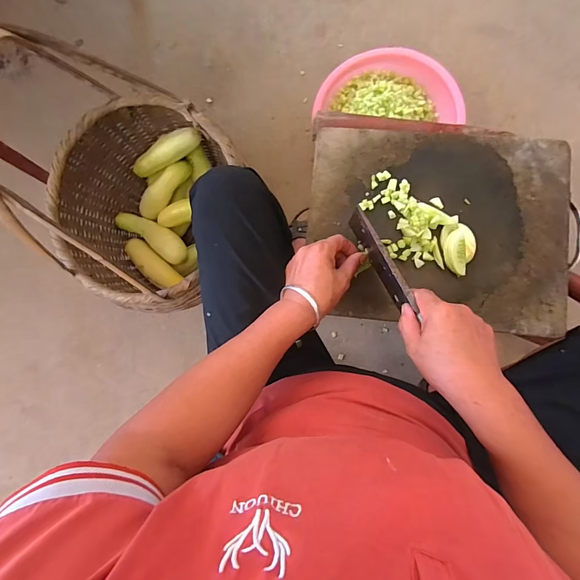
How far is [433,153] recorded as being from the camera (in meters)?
0.49

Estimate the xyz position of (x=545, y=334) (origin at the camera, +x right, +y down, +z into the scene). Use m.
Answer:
(0.341, 0.060, 0.460)

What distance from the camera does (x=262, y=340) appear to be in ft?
1.21

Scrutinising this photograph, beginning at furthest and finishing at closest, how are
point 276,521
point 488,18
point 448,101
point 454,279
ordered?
point 488,18
point 448,101
point 454,279
point 276,521

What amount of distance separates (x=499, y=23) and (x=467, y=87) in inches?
6.77

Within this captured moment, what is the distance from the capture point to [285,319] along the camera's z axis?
1.257 feet

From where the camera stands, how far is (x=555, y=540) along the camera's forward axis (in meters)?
0.26

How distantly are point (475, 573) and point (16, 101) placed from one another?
144.5 centimetres

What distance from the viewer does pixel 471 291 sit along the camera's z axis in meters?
0.47

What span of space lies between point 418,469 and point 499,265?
1.131ft

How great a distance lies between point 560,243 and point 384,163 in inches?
10.39

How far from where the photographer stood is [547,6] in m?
0.87

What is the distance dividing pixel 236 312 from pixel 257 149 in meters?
0.64

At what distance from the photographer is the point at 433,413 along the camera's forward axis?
40.0cm

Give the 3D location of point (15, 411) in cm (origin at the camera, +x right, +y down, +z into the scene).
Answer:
(-75.8, 33.7, 95.0)

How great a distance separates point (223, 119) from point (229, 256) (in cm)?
66.9

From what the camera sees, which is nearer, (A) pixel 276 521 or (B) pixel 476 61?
(A) pixel 276 521

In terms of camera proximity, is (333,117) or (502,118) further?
(502,118)

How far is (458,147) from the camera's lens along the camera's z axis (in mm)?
492

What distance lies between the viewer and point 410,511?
0.20 m

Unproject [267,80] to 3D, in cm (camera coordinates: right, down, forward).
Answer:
(-6.2, -56.8, 93.1)

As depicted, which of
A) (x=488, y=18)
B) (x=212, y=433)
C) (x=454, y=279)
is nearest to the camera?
(x=212, y=433)
